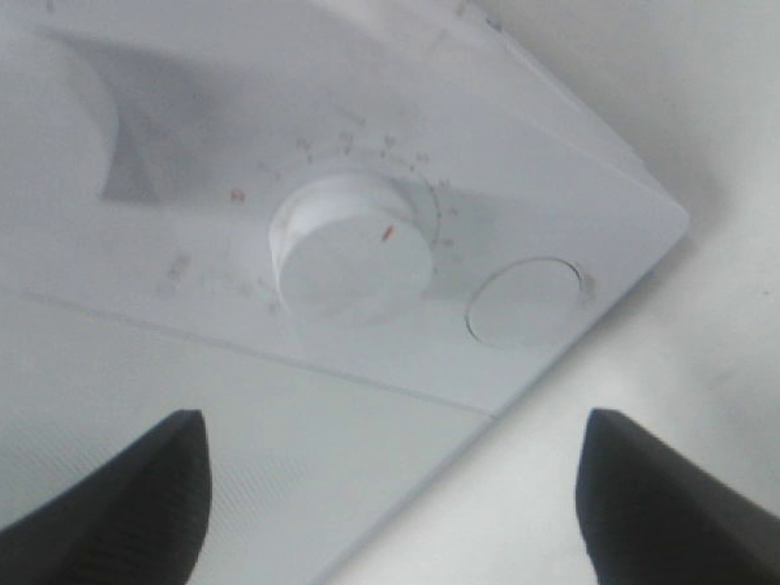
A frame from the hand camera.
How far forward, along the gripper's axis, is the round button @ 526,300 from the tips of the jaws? around 7.5 centimetres
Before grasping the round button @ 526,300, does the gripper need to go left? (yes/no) no
